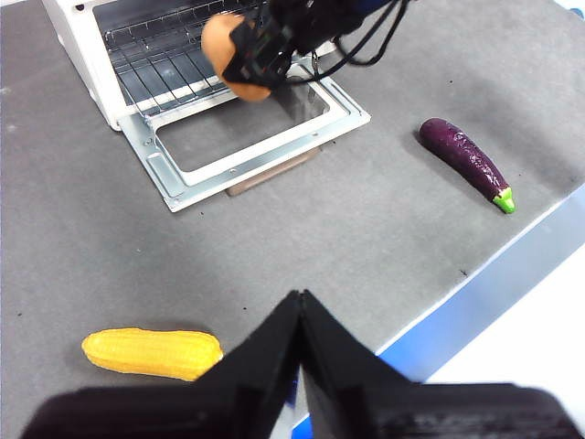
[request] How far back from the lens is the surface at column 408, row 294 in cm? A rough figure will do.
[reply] 49 cm
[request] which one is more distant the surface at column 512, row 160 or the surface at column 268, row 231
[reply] the surface at column 512, row 160
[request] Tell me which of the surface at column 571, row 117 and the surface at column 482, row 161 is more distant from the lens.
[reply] the surface at column 571, row 117
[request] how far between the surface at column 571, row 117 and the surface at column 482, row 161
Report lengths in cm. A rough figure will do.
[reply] 23 cm
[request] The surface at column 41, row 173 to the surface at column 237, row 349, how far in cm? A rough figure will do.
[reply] 55 cm
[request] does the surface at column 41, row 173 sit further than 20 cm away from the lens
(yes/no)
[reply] yes
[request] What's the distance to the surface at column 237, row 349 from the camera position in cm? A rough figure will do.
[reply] 9 cm
